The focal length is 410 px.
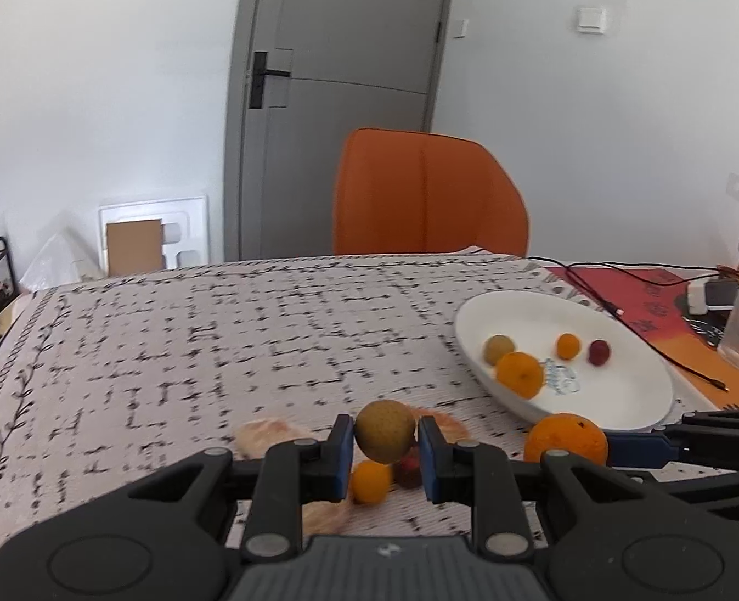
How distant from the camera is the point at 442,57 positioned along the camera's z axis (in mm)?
1571

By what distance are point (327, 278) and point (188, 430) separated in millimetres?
261

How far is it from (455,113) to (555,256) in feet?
2.560

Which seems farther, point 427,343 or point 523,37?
point 523,37

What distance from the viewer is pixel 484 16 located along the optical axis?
1273mm

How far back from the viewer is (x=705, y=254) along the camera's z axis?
0.691m

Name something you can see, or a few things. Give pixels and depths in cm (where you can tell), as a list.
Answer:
- red fruit (407, 470)
- orange chair (428, 193): 85.4 cm
- small brown round fruit (384, 430): 13.6 cm

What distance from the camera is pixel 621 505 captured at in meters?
0.058

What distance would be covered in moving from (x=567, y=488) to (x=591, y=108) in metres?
1.206

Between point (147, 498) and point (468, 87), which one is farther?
point (468, 87)

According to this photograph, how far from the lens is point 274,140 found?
1519 mm

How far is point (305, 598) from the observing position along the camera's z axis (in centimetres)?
4.4

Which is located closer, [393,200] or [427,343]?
[427,343]

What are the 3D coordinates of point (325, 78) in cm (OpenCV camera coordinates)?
(-18.4, -90.0, 147.2)

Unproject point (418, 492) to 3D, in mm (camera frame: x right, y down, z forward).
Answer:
(28, 111, 218)

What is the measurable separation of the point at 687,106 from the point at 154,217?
1.783 metres

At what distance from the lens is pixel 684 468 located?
234 millimetres

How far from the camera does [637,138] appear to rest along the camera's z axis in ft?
2.703
